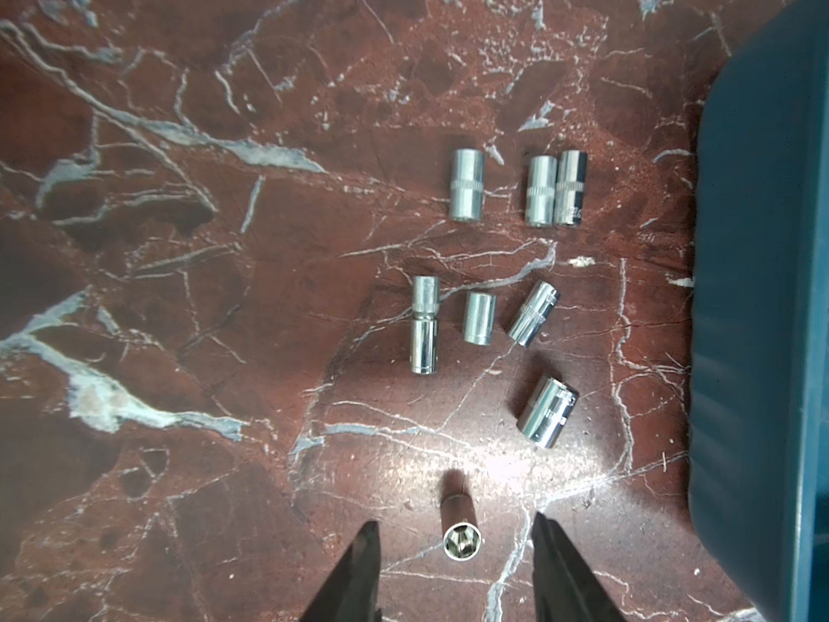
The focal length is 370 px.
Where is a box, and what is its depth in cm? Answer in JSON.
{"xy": [775, 340], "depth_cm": 11.2}
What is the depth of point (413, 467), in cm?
16.3
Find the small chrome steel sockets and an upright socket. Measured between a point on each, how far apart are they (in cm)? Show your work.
Small chrome steel sockets: at (478, 317), depth: about 14.6 cm
Upright socket: at (463, 537), depth: about 14.9 cm
Gap in the image plane: about 8.3 cm
Depth gap = 14.9 - 14.6 = 0.3 cm
Total distance = sqrt(gap in the image plane^2 + depth gap^2) = sqrt(8.3^2 + 0.3^2) = 8.3 cm
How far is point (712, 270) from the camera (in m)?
0.144
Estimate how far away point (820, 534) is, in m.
0.183
